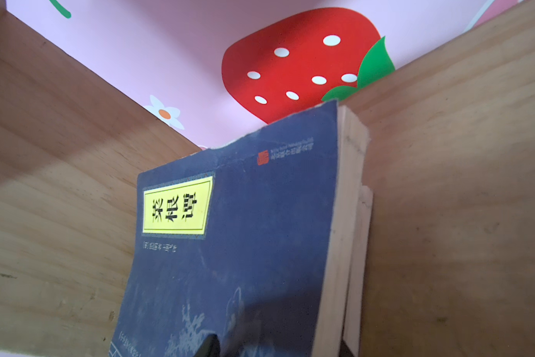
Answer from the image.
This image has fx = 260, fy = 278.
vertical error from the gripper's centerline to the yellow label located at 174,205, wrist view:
up 1.4 centimeters
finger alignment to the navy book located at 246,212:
left 1.2 centimeters, then up 3.5 centimeters
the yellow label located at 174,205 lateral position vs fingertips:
left 6.2 centimeters
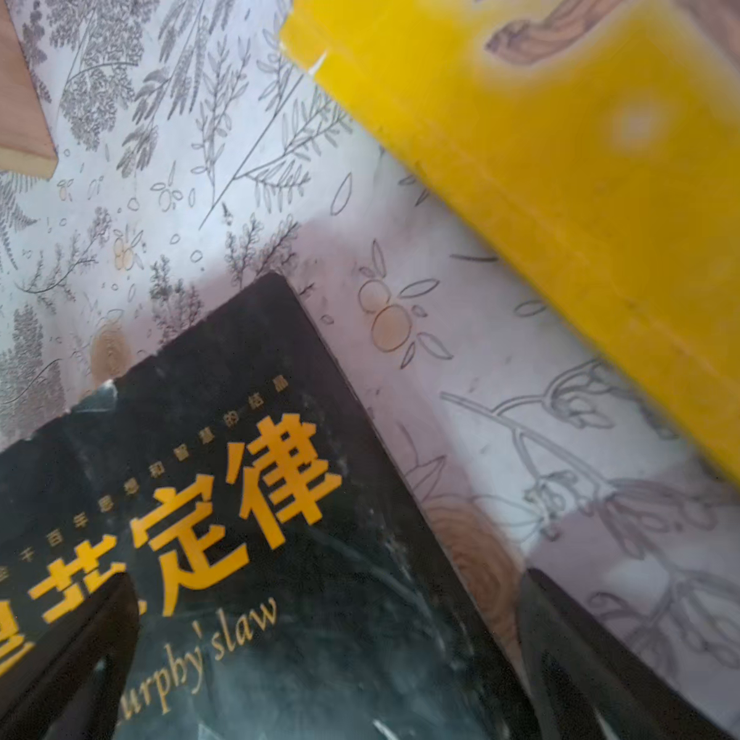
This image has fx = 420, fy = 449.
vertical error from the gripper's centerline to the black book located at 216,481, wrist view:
up 1.1 centimeters
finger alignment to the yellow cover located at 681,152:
right 5.9 centimeters, then up 8.6 centimeters
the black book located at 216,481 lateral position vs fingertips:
left 3.1 centimeters
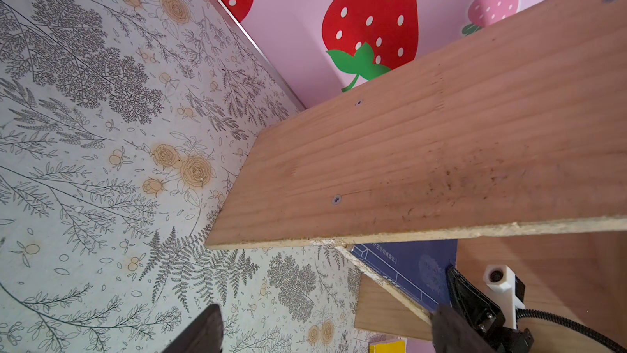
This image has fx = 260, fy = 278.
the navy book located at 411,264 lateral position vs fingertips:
right 8.6 centimeters
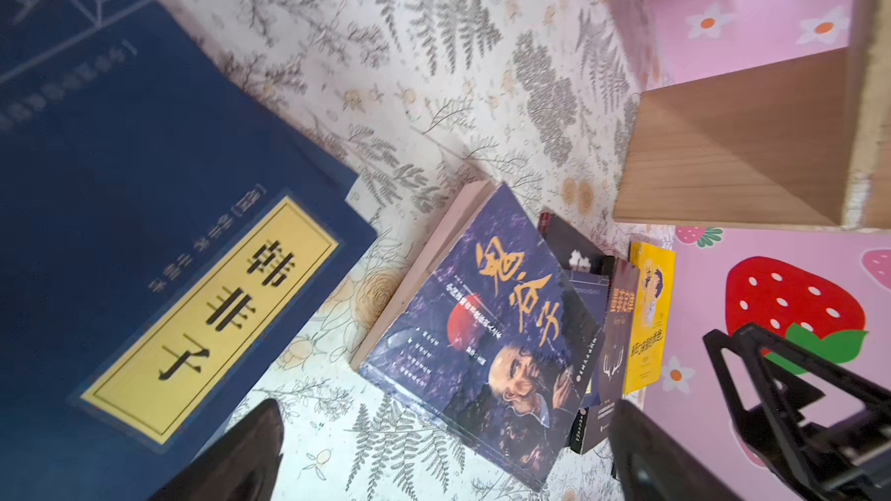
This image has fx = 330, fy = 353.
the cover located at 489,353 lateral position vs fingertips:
right 2.8 centimeters
